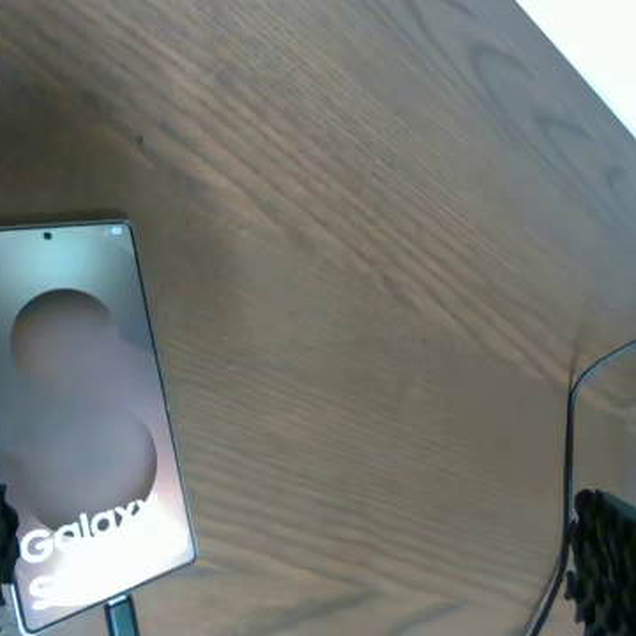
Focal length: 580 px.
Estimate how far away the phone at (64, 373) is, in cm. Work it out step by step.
True span ≈ 15.9 cm
Edge pixels: (35, 226), (110, 598)
Apparent span = √((110 - 35)² + (598 - 226)²) = 379 px
Distance = focal length × true span / apparent span = 580 × 15.9 / 379 = 24.3 cm
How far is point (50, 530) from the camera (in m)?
0.230
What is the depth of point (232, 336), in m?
0.305
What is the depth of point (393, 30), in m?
0.423
